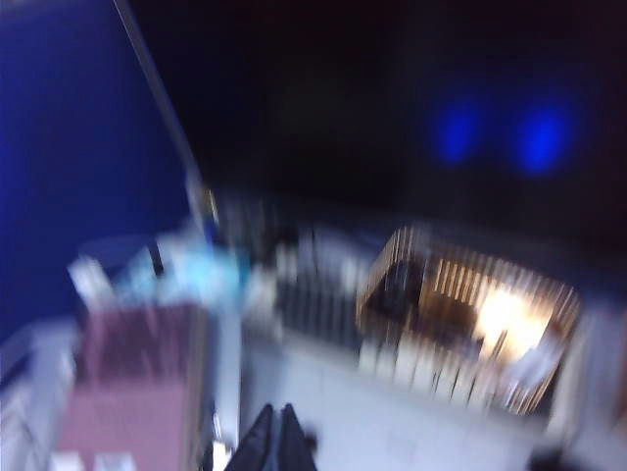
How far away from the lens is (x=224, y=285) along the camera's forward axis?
0.671 meters

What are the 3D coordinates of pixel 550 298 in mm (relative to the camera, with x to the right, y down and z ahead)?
(270, 76, 524)

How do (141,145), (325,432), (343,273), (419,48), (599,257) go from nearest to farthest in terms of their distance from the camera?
(419,48) < (599,257) < (325,432) < (343,273) < (141,145)

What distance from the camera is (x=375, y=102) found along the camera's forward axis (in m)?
0.394

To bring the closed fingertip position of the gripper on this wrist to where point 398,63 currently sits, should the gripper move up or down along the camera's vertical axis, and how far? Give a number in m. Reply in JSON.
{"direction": "up", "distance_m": 0.174}

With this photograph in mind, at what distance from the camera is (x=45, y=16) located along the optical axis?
572 millimetres

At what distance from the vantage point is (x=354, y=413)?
1.792ft

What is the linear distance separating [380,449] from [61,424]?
355 mm

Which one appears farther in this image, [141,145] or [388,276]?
[141,145]

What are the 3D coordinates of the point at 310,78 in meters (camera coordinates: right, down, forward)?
(-0.008, -0.142, 0.406)

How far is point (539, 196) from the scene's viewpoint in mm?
388

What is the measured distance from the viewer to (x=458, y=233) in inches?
18.18

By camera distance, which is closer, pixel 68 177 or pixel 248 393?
pixel 248 393

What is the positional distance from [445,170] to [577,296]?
25.4 cm

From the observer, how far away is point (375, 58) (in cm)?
36.3

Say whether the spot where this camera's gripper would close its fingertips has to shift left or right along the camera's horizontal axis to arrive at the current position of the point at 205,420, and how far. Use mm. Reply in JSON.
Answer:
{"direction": "left", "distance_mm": 117}

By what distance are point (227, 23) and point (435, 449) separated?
489mm

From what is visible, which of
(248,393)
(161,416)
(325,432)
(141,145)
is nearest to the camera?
(161,416)

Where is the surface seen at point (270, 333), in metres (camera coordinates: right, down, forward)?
(-0.067, 0.137, 0.616)

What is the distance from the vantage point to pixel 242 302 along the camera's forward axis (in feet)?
2.141

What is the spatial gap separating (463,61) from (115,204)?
601 mm

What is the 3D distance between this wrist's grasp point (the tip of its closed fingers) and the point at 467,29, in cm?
30.7

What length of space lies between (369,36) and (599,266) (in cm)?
29.2

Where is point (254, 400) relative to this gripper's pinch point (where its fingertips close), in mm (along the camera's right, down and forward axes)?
(-75, 178, 483)

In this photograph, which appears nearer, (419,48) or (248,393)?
(419,48)

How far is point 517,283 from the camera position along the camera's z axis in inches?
21.59

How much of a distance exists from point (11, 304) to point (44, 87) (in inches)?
11.81
